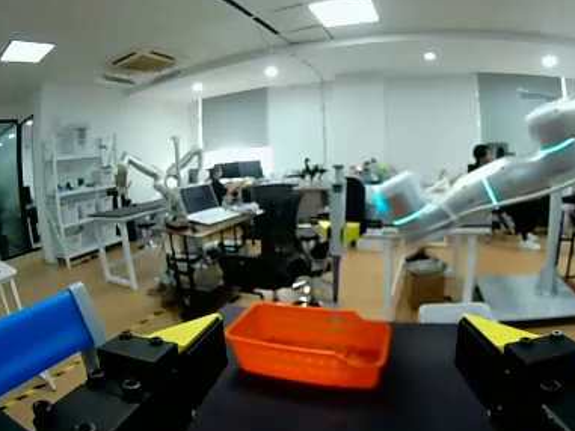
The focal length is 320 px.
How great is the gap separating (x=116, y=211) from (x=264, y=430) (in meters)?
3.24

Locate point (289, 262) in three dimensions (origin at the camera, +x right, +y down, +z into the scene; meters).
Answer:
(0.006, 0.284, 1.906)

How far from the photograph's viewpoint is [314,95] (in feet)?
17.51

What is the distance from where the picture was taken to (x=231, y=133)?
6055 millimetres

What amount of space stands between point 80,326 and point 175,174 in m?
3.06

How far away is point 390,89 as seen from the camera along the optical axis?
15.752 ft

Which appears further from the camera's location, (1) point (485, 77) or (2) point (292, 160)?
(2) point (292, 160)

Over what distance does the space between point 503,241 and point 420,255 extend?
72.62 inches

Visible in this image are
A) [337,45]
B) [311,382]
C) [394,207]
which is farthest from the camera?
[337,45]

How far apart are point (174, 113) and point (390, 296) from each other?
18.400 ft

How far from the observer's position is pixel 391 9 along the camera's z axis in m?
2.60

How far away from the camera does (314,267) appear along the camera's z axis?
2.22 meters

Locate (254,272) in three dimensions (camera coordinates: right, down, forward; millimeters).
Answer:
(-196, 327, 1838)

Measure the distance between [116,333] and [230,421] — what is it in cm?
214.0

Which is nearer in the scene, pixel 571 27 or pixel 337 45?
pixel 571 27

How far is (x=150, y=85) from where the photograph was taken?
4.57 meters

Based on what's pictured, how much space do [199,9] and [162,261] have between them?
9.474 ft

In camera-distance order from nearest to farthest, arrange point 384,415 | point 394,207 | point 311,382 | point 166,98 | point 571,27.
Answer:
point 384,415 → point 311,382 → point 394,207 → point 571,27 → point 166,98

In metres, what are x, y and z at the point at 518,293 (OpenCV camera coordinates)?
(1.701, 0.617, 1.901)

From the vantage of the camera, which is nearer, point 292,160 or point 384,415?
point 384,415

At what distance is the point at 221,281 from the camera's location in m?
2.75

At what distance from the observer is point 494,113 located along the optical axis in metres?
4.27

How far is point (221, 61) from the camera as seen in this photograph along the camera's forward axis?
4.06 meters
